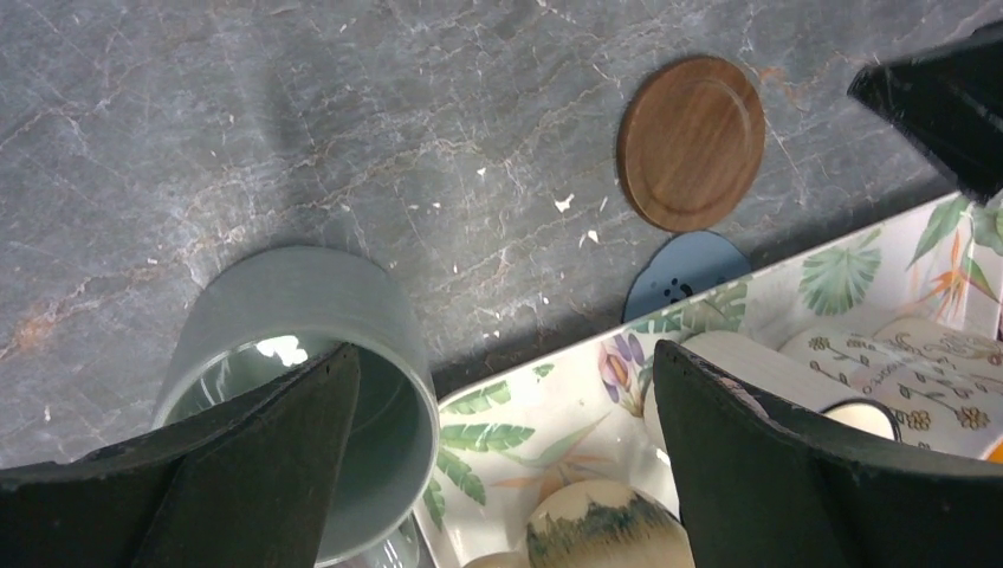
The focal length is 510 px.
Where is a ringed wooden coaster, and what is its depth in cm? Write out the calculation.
Pixel: (691, 142)
Edge pixels: (691, 58), (691, 230)
Span in the image = 230 - 58 = 172 px
Actual span ~ 8.7 cm
Depth = focal length * actual span / span in the image = 510 * 8.7 / 172 = 25.8 cm
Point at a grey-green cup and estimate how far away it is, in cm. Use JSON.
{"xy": [304, 298], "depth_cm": 16.8}
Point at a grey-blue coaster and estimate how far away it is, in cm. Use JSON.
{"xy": [698, 260], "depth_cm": 29.6}
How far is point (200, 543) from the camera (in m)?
0.072
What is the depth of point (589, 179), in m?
0.261
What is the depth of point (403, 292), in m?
0.243
